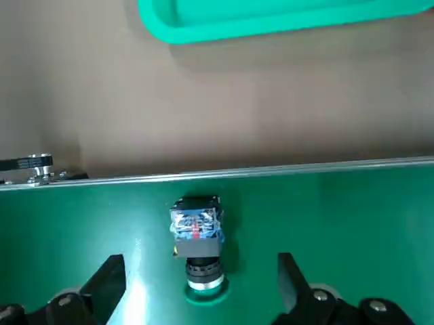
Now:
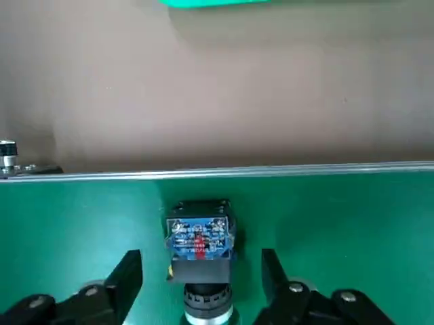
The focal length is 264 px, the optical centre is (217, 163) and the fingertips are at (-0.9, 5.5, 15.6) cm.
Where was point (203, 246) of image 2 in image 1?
[198, 230]
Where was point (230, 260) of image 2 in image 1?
[219, 239]
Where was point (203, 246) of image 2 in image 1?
[197, 230]
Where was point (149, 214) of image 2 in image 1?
[157, 208]
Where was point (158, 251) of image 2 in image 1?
[165, 235]
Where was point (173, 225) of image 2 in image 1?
[175, 215]
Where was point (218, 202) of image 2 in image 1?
[211, 197]
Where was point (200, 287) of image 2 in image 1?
[197, 260]
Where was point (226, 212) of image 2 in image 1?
[214, 204]
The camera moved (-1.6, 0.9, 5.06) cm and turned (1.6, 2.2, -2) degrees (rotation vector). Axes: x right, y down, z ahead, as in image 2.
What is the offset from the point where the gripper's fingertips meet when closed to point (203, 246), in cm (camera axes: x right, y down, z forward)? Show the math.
In image 1: (198, 230)
Lens distortion: small
Corrected for the turn = (198, 230) rotated by (-1.6, -2.2, 2) degrees = (185, 237)
Shift in x = 185 − 203 = -18 px
Pixels from centre = 185 − 217 = -32 px
Depth = (focal length × move right − pixels from centre × move ahead) ÷ shift = (264 × (-1.6) − (-32) × 5.06) ÷ (-18) = (-422.4 − (-161.92)) ÷ (-18) = -260.48 ÷ (-18) = 14.5 cm
Right of the camera = (x − centre x) × depth ÷ focal length = (203 − 217) × 14.5 ÷ 264 = -0.8 cm
Down from the camera = (y − centre y) × depth ÷ focal length = (246 − 163) × 14.5 ÷ 264 = 4.6 cm
Offset = (right, down, depth) − fingertips = (-0.8, 4.6, 14.5) − (-0.9, 5.5, 15.6) = (0.1, -0.9, -1.1) cm
Would closing now pinch that exact spot? maybe
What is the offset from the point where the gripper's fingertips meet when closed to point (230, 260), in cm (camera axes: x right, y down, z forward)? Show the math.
In image 1: (219, 239)
Lens distortion: small
Corrected for the turn = (219, 239) rotated by (-1.6, -2.2, 2) degrees = (206, 247)
Shift in x = 206 − 230 = -24 px
Pixels from centre = 206 − 217 = -11 px
Depth = (focal length × move right − pixels from centre × move ahead) ÷ shift = (264 × (-1.6) − (-11) × 5.06) ÷ (-24) = (-422.4 − (-55.66)) ÷ (-24) = -366.74 ÷ (-24) = 15.3 cm
Right of the camera = (x − centre x) × depth ÷ focal length = (230 − 217) × 15.3 ÷ 264 = 0.8 cm
Down from the camera = (y − centre y) × depth ÷ focal length = (260 − 163) × 15.3 ÷ 264 = 5.6 cm
Offset = (right, down, depth) − fingertips = (0.8, 5.6, 15.3) − (-0.9, 5.5, 15.6) = (1.7, 0.1, -0.3) cm
Would closing now pinch that exact spot? yes
